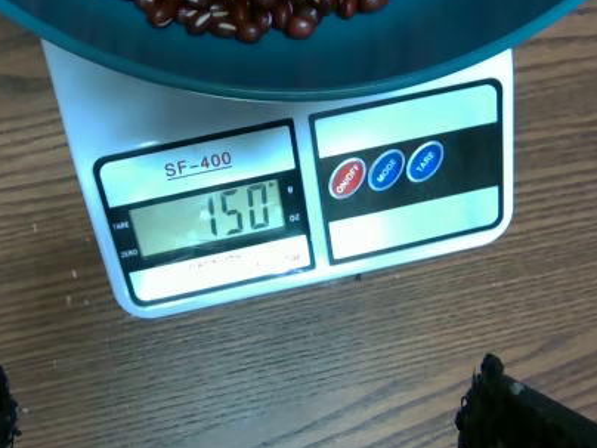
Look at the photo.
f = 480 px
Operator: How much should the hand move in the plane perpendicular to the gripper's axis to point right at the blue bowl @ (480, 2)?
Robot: right by 5.1 cm; up by 7.0 cm
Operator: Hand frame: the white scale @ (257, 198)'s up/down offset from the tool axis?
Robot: up by 0.5 cm
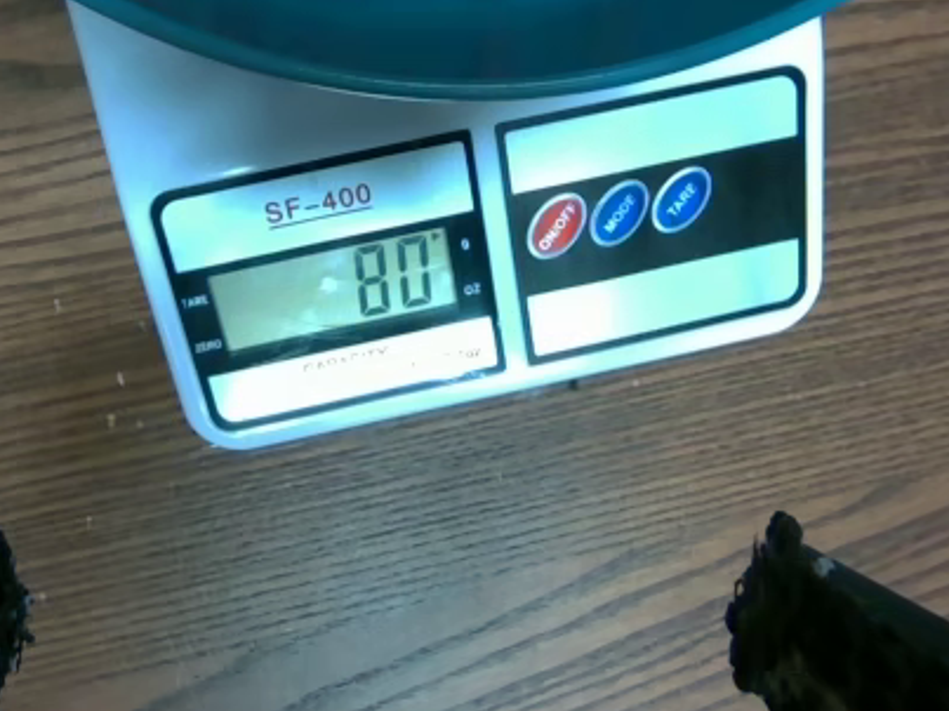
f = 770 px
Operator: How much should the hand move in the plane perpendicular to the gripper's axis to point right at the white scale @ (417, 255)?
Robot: right by 0.5 cm; up by 0.7 cm
